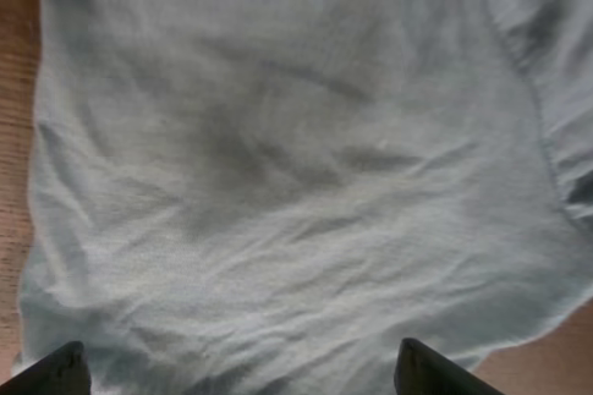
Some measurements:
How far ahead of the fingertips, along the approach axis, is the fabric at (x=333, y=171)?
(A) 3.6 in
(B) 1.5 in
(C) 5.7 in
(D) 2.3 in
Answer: B
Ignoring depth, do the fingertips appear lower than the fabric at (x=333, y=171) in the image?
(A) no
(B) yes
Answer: B
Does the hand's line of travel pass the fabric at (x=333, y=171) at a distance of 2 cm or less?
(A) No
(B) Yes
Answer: A
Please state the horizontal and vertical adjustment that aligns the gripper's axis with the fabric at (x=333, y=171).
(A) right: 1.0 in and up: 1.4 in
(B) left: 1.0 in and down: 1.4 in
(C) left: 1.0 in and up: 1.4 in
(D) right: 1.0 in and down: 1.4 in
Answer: A
